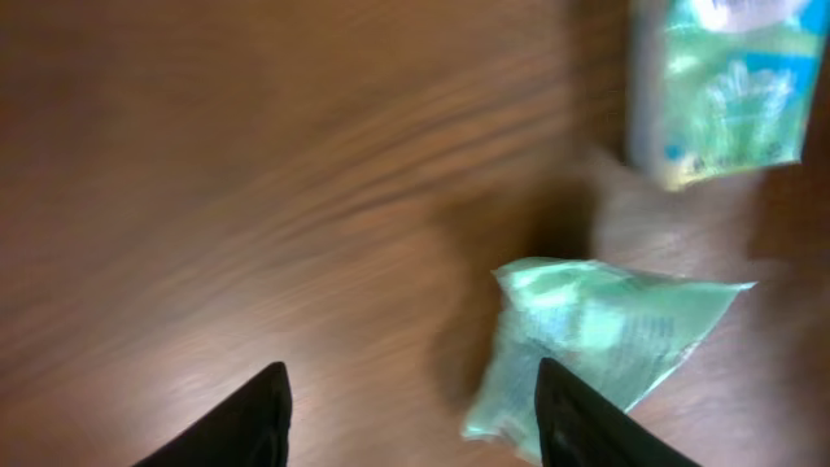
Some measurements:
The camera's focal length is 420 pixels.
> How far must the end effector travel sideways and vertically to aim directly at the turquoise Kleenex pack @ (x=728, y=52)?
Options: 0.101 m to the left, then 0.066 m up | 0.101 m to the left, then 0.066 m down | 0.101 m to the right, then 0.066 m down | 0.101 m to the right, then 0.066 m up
0.101 m to the right, then 0.066 m up
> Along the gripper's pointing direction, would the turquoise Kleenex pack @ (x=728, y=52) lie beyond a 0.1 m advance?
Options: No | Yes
No
